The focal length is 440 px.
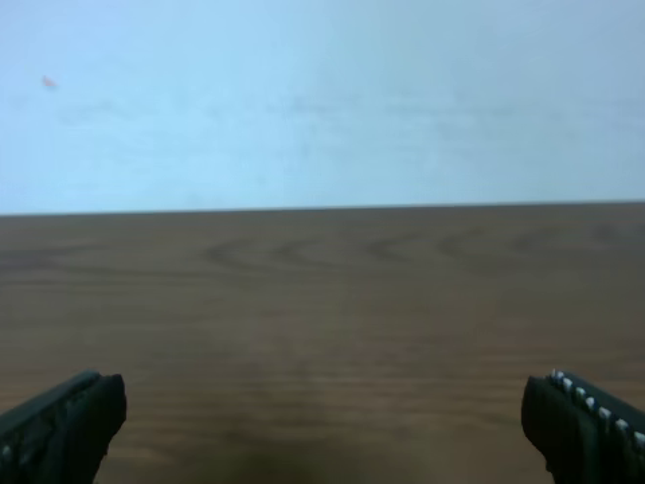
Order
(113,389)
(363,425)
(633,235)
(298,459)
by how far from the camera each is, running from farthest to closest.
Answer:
(633,235)
(363,425)
(298,459)
(113,389)

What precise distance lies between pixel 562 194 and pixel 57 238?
0.708m

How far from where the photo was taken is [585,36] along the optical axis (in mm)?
535

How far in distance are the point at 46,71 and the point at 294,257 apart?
344mm

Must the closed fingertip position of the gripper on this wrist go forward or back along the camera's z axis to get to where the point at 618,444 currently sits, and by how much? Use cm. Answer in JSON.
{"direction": "back", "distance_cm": 2.6}

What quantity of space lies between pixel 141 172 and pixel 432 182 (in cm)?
39.2

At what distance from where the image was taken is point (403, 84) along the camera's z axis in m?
0.538

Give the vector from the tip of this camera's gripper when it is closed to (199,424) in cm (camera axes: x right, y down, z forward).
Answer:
(-9.7, 10.9, 24.7)

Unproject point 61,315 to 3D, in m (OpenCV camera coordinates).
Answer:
(-0.256, 0.072, 0.429)

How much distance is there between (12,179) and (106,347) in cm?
29.4

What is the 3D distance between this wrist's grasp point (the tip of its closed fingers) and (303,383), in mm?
297

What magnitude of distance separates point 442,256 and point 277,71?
29.9 centimetres

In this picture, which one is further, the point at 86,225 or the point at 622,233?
the point at 622,233

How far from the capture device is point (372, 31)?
1.643 ft

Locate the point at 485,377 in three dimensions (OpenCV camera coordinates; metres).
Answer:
(0.148, 0.123, 0.393)

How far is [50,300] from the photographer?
44.4 cm

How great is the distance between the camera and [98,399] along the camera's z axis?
8.7 cm

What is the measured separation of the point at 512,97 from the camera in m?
0.567

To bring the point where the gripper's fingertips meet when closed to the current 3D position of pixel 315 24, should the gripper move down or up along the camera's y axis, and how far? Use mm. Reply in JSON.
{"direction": "up", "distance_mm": 277}

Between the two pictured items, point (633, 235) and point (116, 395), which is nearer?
point (116, 395)

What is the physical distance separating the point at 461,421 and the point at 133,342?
29.9 cm

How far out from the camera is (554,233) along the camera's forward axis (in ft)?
1.982

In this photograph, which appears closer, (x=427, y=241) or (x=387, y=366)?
(x=387, y=366)

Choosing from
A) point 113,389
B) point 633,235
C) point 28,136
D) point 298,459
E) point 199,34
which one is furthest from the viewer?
point 633,235

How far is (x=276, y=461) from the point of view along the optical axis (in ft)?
1.049

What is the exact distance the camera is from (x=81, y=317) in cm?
42.7

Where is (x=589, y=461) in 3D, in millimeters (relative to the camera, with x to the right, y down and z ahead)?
(47, 39, 75)
